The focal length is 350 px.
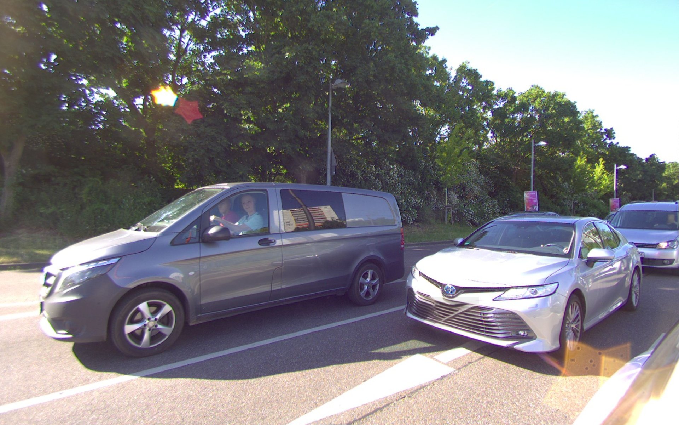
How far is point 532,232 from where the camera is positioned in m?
6.50

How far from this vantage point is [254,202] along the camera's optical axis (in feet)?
15.9

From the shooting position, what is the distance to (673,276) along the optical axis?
8044 mm

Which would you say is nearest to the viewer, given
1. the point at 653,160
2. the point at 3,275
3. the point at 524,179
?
the point at 3,275

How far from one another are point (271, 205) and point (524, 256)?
3.16 meters

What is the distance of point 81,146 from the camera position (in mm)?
14426

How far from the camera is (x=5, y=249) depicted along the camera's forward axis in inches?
380

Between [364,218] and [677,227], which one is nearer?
[364,218]

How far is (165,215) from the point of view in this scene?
16.8 ft

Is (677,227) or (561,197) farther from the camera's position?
(561,197)

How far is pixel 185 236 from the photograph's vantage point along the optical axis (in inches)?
152

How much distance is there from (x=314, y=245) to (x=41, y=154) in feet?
51.5

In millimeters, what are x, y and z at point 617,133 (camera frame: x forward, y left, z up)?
(48004, -38620, 9865)

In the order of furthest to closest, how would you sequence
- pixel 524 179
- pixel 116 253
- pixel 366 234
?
1. pixel 524 179
2. pixel 366 234
3. pixel 116 253

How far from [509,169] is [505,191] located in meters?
3.32

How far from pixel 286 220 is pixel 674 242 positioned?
9557 millimetres

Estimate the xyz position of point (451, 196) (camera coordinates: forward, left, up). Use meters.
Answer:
(25.45, -8.42, 0.81)

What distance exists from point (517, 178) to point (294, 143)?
24.1m

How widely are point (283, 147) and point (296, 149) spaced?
154 centimetres

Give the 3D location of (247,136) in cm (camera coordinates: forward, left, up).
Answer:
(1302, 327, 258)

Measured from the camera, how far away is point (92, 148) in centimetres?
1451

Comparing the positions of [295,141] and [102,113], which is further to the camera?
[295,141]

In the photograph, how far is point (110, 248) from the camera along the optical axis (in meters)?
3.44
